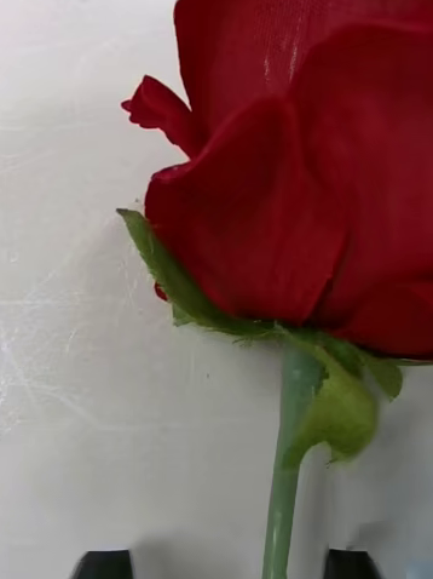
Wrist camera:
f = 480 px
between the surface at 62,485 and the surface at 323,11 which is further from camera
A) the surface at 323,11 B) the surface at 62,485
B) the surface at 62,485
Is the surface at 51,303 nearer the camera than the surface at 352,13, or is it the reverse?
A) the surface at 51,303 B) the surface at 352,13
B) the surface at 352,13
Please tell me the depth of the surface at 78,544 as seen from the camera.
A) 171 millimeters B) 69 millimeters C) 109 millimeters D) 268 millimeters
C) 109 millimeters
The surface at 26,172 — depth?
A) 127 millimeters B) 252 millimeters
A) 127 millimeters
depth from camera for the surface at 286,196
A) 66 millimeters B) 32 millimeters C) 135 millimeters
A) 66 millimeters
Measure the surface at 26,172 to the surface at 352,13, straight line.
A) 60 millimeters B) 93 millimeters
B) 93 millimeters
Could you work out the distance between the surface at 78,544 and the surface at 323,11?
A) 67 millimeters B) 117 millimeters
B) 117 millimeters
